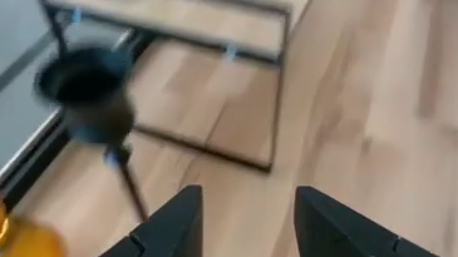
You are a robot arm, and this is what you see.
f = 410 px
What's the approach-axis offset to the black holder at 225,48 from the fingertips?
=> Around 18.5 centimetres.
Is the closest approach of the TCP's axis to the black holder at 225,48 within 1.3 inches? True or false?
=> True.
